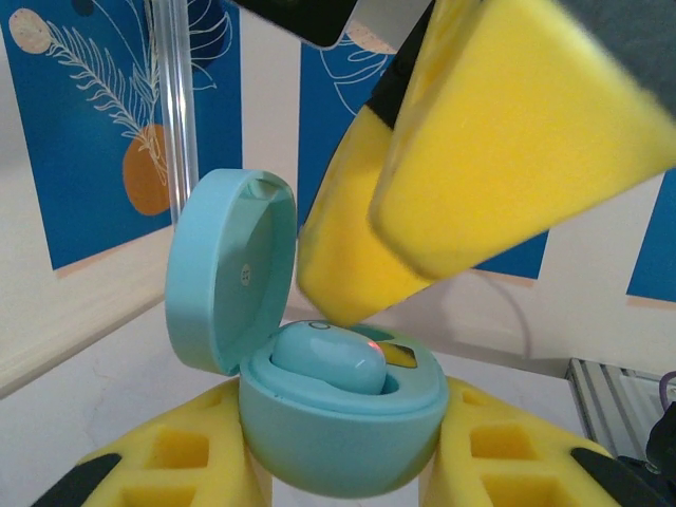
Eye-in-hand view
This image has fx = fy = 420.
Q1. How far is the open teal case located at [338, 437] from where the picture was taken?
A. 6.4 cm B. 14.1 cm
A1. A.

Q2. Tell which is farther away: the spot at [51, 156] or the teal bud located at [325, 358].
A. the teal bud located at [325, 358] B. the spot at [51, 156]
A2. B.

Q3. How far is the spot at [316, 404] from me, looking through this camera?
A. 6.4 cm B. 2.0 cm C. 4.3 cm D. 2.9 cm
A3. A.

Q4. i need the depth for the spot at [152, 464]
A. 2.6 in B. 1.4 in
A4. A.

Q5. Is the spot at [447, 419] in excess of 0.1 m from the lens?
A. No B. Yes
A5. A.

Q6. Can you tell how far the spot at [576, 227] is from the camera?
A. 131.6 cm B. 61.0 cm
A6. B.

